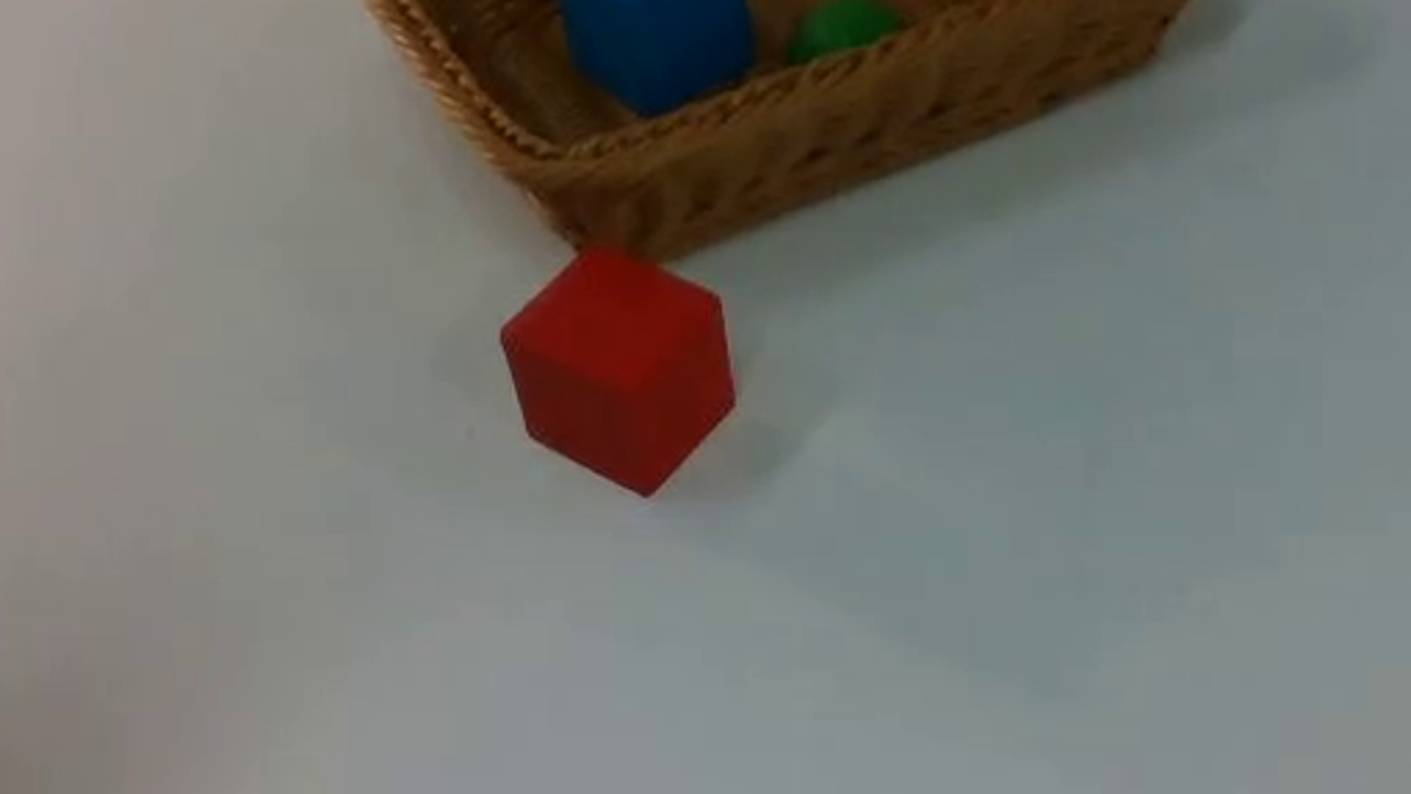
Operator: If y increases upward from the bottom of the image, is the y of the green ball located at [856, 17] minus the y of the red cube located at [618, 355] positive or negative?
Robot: positive
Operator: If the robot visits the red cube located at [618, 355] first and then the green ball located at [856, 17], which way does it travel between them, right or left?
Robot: right
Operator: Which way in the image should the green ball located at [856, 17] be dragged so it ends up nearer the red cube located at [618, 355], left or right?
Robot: left
